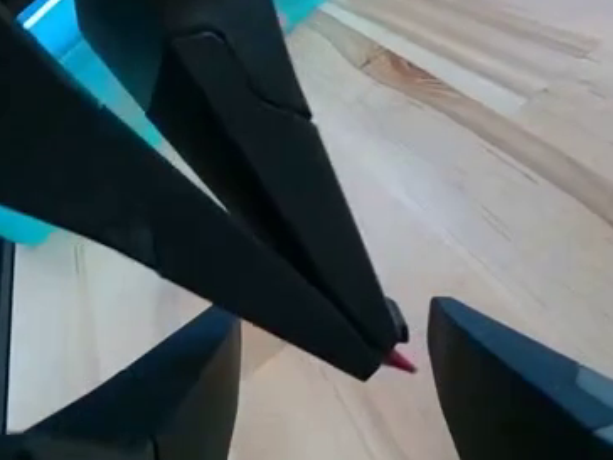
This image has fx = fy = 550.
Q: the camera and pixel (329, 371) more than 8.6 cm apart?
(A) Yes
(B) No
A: (A)
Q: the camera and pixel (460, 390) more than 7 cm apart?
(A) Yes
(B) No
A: (A)
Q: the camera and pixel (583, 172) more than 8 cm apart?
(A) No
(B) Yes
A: (B)
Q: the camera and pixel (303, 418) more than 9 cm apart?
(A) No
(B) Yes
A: (B)
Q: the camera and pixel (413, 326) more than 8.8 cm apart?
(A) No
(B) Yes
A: (B)
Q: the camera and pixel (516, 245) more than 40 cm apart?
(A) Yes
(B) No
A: (B)
